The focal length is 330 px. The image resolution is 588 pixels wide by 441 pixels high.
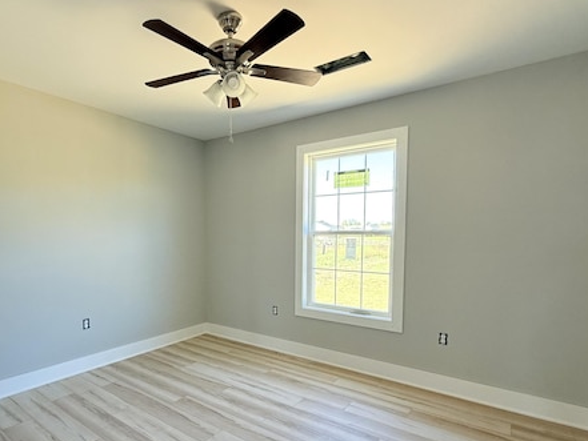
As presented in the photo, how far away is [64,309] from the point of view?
2.90 m

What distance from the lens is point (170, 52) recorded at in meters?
2.36

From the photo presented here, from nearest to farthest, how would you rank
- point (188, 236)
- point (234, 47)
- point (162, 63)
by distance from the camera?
point (234, 47) → point (162, 63) → point (188, 236)

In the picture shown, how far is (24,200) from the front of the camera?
267 cm

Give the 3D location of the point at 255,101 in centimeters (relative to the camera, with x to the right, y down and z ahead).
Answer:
(-42, -113, 337)

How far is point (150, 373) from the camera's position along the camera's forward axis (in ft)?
9.89

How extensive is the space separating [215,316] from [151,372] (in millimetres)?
1429

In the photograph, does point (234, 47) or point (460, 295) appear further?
point (460, 295)

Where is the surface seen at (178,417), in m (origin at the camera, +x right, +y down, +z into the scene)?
(-0.89, 1.51, 2.28)

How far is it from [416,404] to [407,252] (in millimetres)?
1309

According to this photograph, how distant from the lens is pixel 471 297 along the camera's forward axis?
3.02 meters

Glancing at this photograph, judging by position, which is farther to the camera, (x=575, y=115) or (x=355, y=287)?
(x=355, y=287)

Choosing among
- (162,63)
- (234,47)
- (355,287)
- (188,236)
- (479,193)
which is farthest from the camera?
(188,236)

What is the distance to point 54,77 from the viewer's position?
103 inches

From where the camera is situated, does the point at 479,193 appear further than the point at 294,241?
No

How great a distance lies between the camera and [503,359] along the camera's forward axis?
2859mm

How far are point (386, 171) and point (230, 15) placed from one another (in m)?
2.09

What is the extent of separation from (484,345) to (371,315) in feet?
3.13

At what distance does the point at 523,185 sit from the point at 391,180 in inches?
39.5

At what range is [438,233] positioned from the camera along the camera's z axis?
3175 millimetres

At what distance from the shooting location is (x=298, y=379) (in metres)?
3.13

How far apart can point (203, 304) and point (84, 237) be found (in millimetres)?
1898

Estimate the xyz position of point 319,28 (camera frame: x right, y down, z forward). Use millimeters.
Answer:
(124, -1175, 2275)
